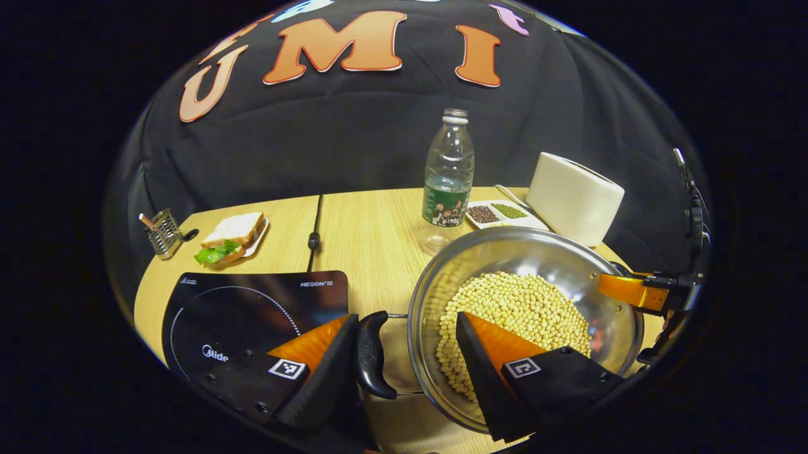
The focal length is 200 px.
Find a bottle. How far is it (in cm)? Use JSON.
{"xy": [448, 183], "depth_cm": 21.5}
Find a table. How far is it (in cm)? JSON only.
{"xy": [373, 239], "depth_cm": 31.6}
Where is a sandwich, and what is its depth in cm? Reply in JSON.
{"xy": [230, 236], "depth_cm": 23.7}
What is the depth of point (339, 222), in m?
0.359
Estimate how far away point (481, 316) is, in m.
0.178
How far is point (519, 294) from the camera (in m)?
0.198
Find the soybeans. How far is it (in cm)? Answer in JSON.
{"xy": [517, 302], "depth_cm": 18.9}
